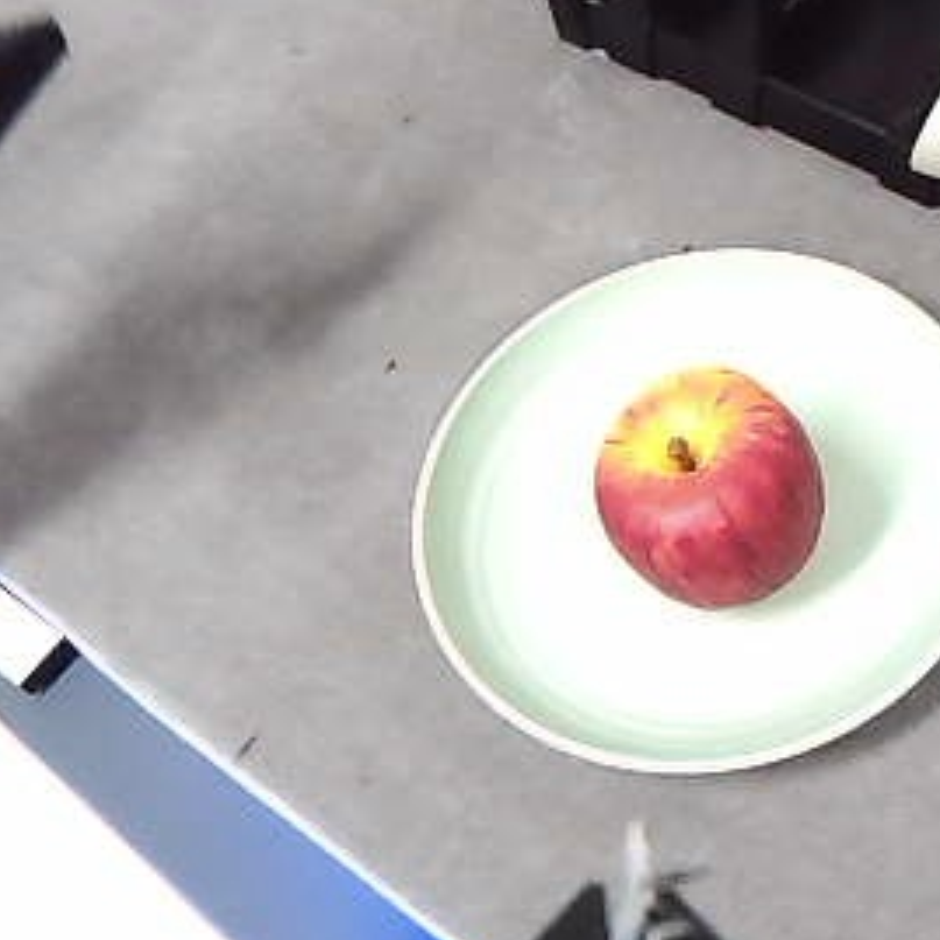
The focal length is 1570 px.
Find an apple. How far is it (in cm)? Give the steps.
Location: (711, 470)
Opposite edges: (628, 406), (796, 574)
Size in pixels = √((796 - 628)² + (574 - 406)²) = 238 px
Actual size ≈ 7.5 cm
Depth = focal length × actual size / size in pixels = 1570 × 7.5 / 238 = 49.5 cm
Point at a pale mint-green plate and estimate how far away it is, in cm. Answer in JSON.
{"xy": [630, 679], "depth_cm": 52.0}
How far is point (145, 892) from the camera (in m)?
0.535
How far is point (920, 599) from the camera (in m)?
0.509
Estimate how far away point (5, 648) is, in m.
0.590
